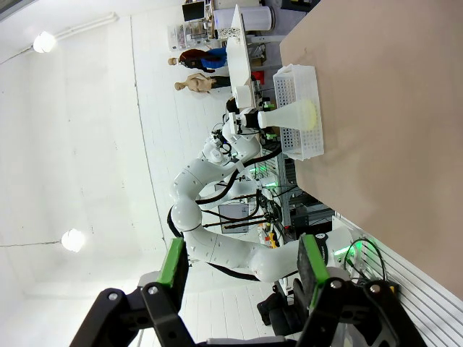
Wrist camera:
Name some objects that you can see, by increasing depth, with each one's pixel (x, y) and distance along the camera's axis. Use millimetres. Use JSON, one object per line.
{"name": "white plastic bottle", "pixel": [300, 115], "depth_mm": 750}
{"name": "white plastic basket", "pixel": [293, 82], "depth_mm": 870}
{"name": "white table", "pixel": [238, 61], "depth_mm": 1898}
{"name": "ceiling lamp", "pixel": [44, 43], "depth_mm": 3263}

